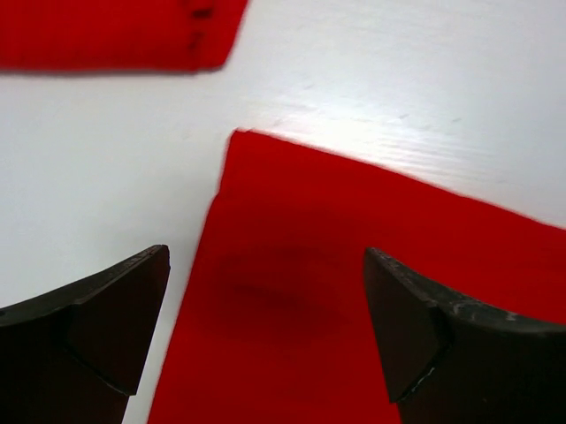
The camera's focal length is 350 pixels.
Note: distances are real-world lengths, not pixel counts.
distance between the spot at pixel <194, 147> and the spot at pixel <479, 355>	240mm
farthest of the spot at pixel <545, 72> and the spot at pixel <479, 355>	The spot at pixel <545, 72>
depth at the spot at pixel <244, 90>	259mm
